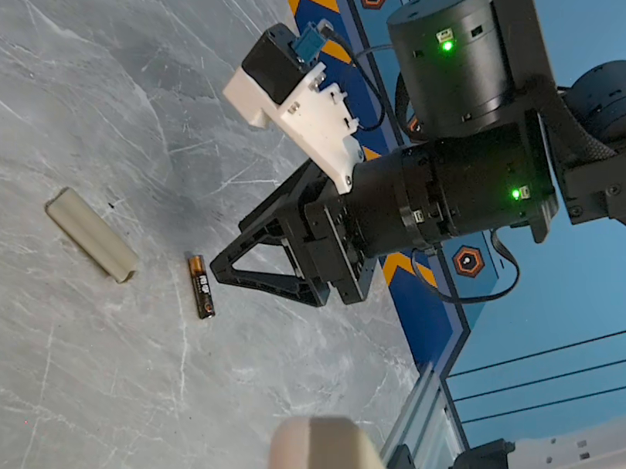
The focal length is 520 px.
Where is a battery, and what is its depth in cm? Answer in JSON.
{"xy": [195, 260], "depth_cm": 37.9}
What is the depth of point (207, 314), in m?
0.371
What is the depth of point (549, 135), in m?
0.262
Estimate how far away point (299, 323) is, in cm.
49.0
